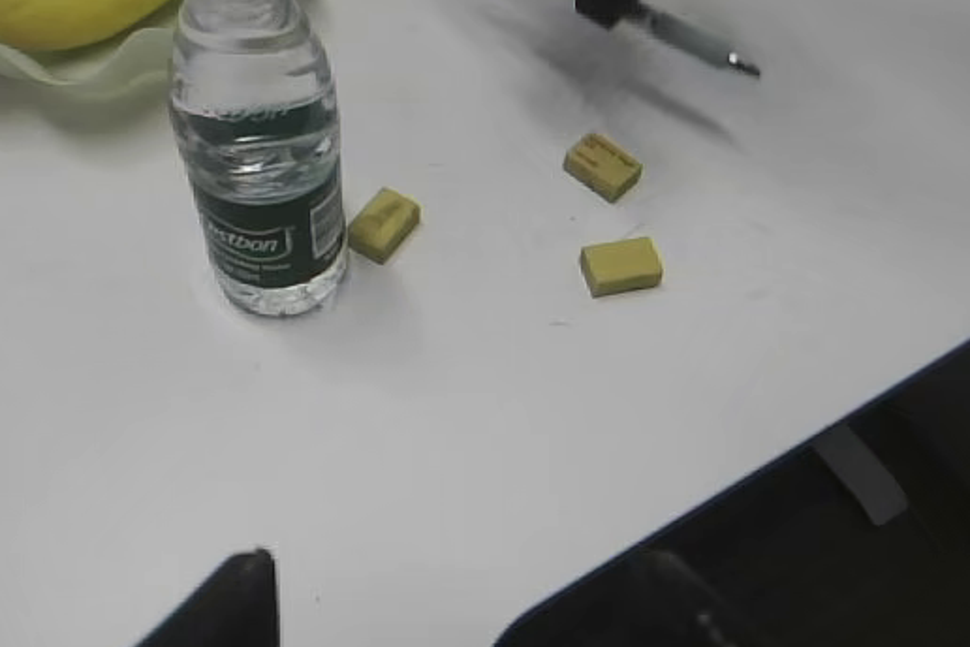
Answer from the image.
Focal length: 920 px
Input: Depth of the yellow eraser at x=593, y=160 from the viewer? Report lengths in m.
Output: 0.437 meters
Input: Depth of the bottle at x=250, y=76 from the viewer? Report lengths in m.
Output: 0.295 meters
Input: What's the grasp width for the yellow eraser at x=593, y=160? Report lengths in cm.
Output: 2.3 centimeters
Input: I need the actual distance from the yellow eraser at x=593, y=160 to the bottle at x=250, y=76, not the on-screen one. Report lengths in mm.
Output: 196 millimeters
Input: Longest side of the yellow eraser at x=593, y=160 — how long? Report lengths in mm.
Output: 33 millimeters
